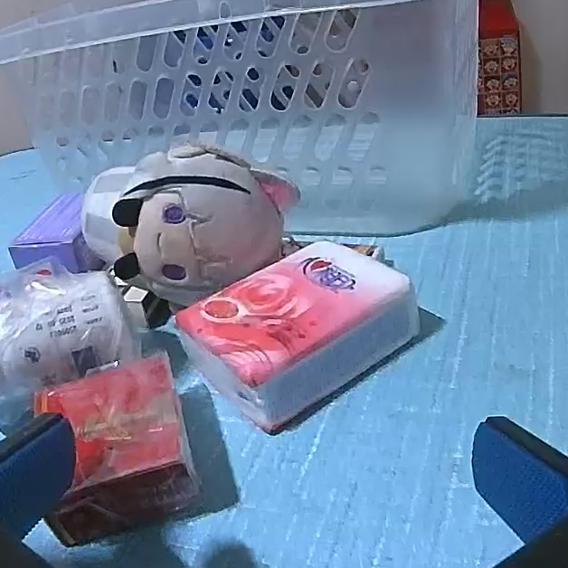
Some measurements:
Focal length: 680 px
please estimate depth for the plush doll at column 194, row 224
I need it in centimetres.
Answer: approximately 25.7 cm
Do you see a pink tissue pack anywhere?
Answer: yes
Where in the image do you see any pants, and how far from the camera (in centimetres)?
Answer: can't see any pants
